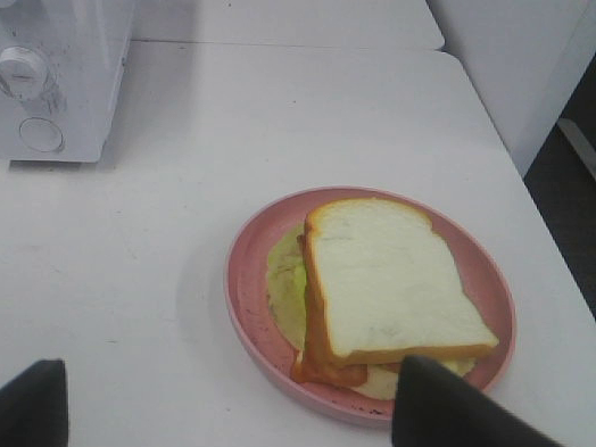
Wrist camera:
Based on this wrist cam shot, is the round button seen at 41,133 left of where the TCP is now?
Yes.

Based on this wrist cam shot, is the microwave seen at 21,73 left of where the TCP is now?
Yes.

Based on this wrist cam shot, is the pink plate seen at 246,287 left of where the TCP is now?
No.

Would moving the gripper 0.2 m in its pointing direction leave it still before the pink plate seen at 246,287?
Yes.

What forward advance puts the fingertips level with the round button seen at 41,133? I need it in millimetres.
395 mm.

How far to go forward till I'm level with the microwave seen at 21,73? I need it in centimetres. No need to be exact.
35 cm.

